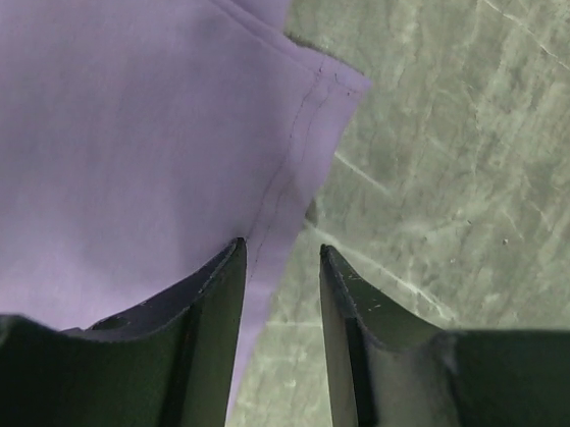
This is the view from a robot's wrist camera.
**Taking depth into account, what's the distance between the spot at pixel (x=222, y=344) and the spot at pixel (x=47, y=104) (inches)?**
About 4 in apart.

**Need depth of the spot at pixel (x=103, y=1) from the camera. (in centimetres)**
Roughly 12 cm.

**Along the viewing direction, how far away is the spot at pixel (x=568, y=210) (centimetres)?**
Roughly 18 cm.

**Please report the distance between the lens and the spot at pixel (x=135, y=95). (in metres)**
Roughly 0.13 m.

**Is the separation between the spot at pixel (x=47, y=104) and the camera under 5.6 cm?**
No

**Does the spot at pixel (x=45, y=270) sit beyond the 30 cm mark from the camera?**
No

